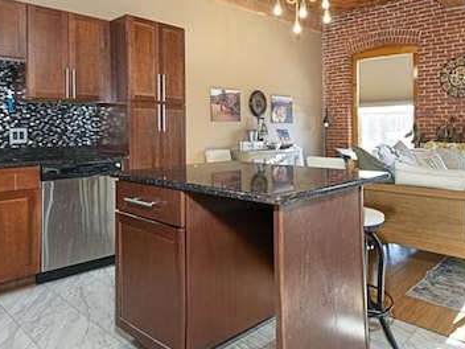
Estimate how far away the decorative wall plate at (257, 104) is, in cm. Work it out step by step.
Edges: (257, 89), (257, 118)
Actual size: about 40.0 cm
Apparent size = 118 - 89 = 29 px
Focal length: about 370 px
Depth = focal length * actual size / apparent size = 370 * 40.0 / 29 = 510.3 cm
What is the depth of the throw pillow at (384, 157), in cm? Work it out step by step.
Edges: (375, 147), (394, 170)
Actual size: about 24.9 cm
Apparent size = sqrt((394 - 375)^2 + (170 - 147)^2) = 30 px
Depth = focal length * actual size / apparent size = 370 * 24.9 / 30 = 307.1 cm
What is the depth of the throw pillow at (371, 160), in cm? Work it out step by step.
Edges: (352, 148), (389, 170)
Actual size: about 36.5 cm
Apparent size = sqrt((389 - 352)^2 + (170 - 148)^2) = 43 px
Depth = focal length * actual size / apparent size = 370 * 36.5 / 43 = 314.1 cm
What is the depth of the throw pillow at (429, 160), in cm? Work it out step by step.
Edges: (412, 151), (447, 168)
Actual size: about 41.3 cm
Apparent size = sqrt((447 - 412)^2 + (168 - 151)^2) = 39 px
Depth = focal length * actual size / apparent size = 370 * 41.3 / 39 = 391.8 cm
